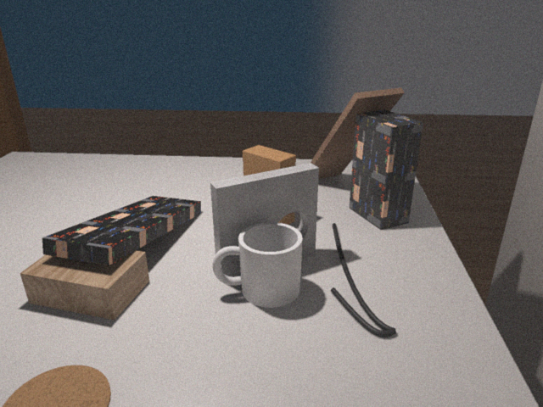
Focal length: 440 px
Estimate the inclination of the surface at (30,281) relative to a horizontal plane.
approx. 90 degrees

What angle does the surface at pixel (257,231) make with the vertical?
approx. 1 degree

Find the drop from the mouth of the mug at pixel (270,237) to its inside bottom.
approx. 6.6 centimetres

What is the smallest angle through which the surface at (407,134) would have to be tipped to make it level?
approx. 90 degrees

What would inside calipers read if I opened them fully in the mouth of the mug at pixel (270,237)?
approx. 6.5 centimetres

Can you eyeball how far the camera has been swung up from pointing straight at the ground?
approx. 64 degrees

